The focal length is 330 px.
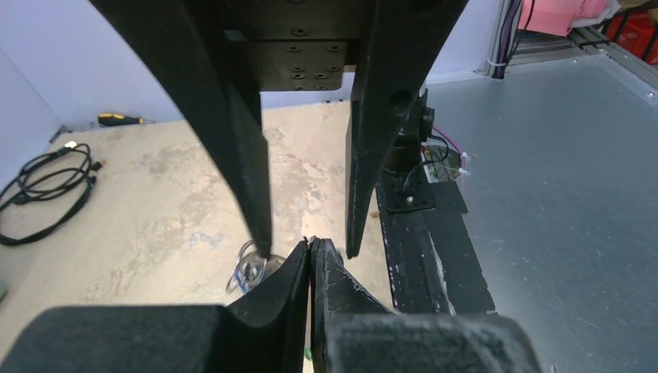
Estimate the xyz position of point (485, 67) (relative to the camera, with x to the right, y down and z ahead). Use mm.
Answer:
(333, -269, 730)

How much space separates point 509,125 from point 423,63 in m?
0.595

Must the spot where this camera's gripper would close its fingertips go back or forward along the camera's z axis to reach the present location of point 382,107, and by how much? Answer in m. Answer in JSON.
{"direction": "back", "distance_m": 0.048}

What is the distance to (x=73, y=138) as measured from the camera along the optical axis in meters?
0.758

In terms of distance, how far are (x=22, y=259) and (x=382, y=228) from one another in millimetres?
558

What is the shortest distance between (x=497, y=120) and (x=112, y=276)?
68.4cm

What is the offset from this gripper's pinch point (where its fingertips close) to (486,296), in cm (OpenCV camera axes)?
(18.4, 10.0, 23.6)

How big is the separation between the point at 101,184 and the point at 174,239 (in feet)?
0.796

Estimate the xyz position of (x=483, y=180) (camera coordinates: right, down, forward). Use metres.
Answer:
(0.230, -0.014, 0.513)

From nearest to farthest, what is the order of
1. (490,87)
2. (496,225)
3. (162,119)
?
(496,225)
(490,87)
(162,119)

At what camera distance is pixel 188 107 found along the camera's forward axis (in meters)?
0.096

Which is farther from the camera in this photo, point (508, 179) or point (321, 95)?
point (321, 95)

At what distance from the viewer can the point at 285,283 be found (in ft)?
0.305

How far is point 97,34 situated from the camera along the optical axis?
0.675 m

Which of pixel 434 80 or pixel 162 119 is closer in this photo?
pixel 434 80

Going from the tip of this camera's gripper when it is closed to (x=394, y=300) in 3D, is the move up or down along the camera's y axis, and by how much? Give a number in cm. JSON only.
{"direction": "down", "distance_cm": 10.9}

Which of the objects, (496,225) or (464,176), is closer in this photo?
(496,225)

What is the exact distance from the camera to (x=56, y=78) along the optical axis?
2.431ft

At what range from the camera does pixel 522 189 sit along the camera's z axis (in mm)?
490

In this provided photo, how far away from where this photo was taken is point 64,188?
24.20 inches

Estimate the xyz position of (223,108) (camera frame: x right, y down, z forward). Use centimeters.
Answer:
(-3.2, -2.4, 9.7)

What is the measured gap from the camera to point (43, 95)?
77.2 cm

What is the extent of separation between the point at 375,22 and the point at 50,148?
945mm

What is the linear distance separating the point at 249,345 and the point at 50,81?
3.217 ft

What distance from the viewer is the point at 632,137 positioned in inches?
21.32

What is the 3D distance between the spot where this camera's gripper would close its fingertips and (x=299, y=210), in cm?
37.6

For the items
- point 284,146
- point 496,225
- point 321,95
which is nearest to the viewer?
point 496,225
